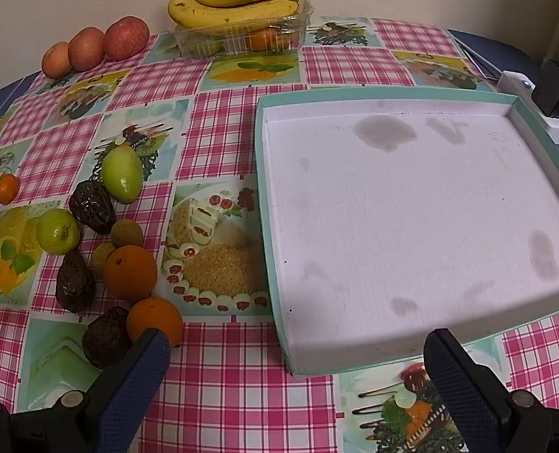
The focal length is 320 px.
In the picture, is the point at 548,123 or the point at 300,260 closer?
the point at 300,260

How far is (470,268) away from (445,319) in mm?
46

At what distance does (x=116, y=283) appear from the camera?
0.19 metres

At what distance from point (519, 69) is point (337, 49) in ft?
1.06

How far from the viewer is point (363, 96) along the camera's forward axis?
0.28 meters

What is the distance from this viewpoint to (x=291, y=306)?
201 mm

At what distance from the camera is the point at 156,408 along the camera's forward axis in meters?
0.17

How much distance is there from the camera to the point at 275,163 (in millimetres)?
265

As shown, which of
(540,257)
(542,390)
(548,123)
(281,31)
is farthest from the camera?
(281,31)

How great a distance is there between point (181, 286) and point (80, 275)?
0.08 metres

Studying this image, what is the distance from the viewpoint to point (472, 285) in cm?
19.6

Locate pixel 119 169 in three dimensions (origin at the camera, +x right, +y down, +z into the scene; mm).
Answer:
(-133, -48, 241)

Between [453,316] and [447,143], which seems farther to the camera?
[447,143]

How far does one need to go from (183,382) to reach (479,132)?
34.6 centimetres

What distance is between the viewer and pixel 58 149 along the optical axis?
0.32 meters

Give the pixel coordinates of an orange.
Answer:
(154, 320)

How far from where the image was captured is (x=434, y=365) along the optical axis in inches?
3.60

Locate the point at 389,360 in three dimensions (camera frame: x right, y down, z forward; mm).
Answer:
(67, 82, 177)
